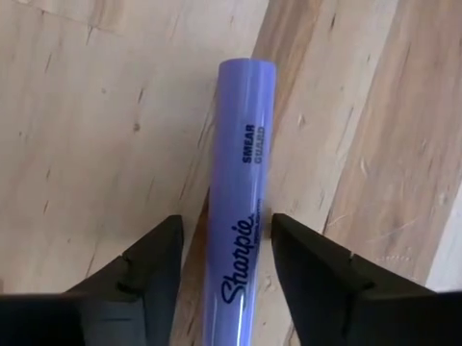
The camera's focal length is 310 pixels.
How much up-down offset separates the purple marker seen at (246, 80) from the TCP's approach line in the tool frame?
Answer:
Up: 5.0 cm.
how much do we shift the wrist sideways to center the fingers on the purple marker
Answer:
Right: 0.2 cm.
